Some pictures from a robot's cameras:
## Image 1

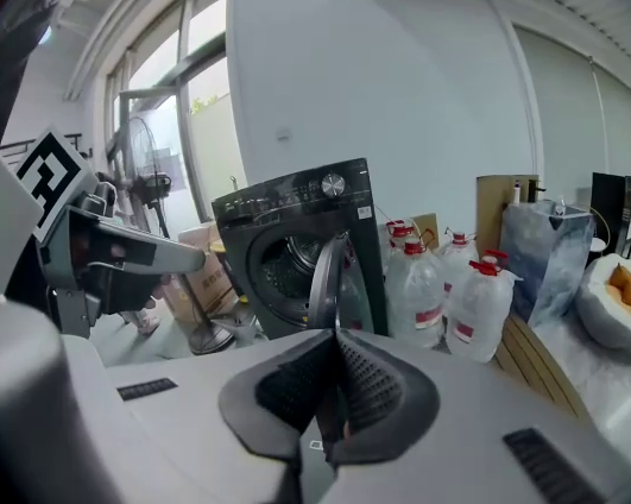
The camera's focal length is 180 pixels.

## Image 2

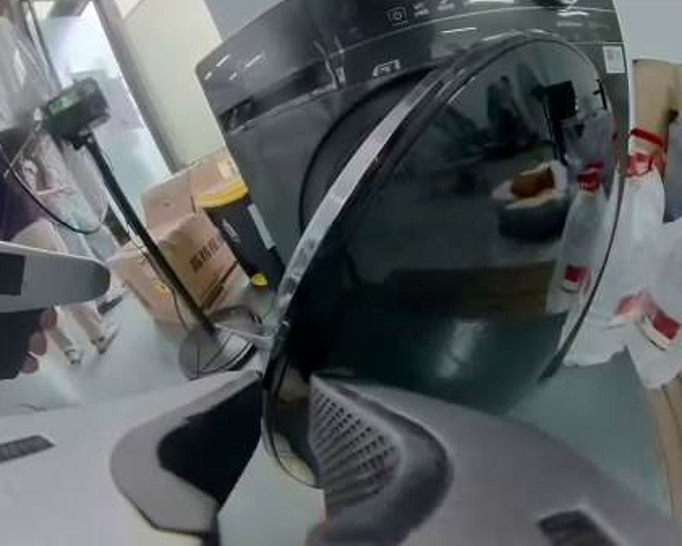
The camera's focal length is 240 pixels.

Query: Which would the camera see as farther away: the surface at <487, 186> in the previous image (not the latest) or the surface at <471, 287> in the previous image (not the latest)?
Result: The surface at <487, 186> in the previous image (not the latest).
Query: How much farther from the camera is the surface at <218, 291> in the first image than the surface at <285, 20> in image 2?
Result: 142.5 cm.
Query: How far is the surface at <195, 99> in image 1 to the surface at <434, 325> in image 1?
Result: 304.0 cm.
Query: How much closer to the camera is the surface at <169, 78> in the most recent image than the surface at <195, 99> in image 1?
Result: 42.3 cm.
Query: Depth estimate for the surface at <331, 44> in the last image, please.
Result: 22.4 cm.
